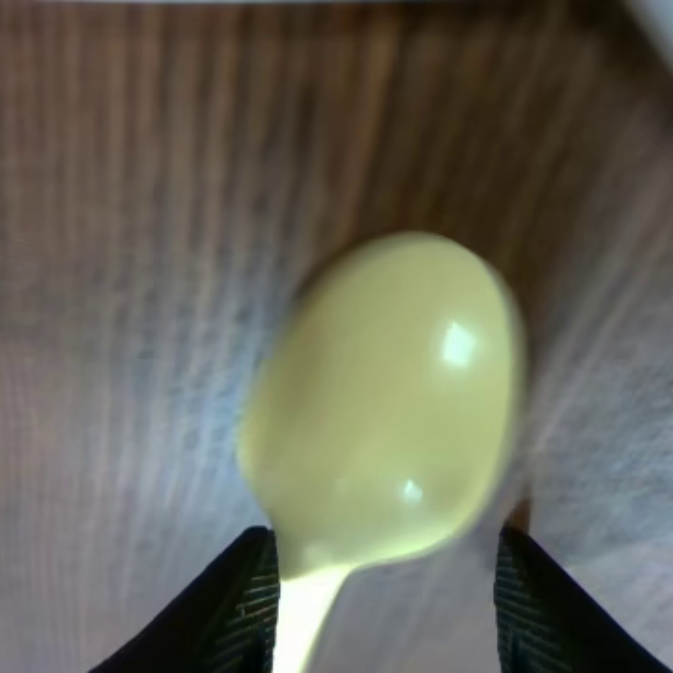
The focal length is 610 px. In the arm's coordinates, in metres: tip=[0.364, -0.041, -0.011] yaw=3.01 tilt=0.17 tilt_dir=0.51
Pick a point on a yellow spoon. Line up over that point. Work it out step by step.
Yellow spoon: at (378, 417)
Spot straight below the gripper: (385, 556)
Offset right in the image: about -0.001 m
Offset up in the image: about 0.029 m
Image right, in the arm's axes = (cos(yaw), sin(yaw)) = (cos(3.01), sin(3.01)) = (-0.991, 0.131)
Image up, in the arm's axes = (-sin(yaw), cos(yaw)) = (-0.131, -0.991)
Move = offset right * image right + offset up * image up = -0.001 * (-0.991, 0.131) + 0.029 * (-0.131, -0.991) = (-0.003, -0.029) m
Target = tip + move = (0.364, -0.041) + (-0.003, -0.029) = (0.361, -0.070) m
Distance to move = sqrt((-0.003)^2 + (-0.029)^2) = 0.029 m
Lined up before the move (within 0.02 m)? 0.029 >= 0.02, so no
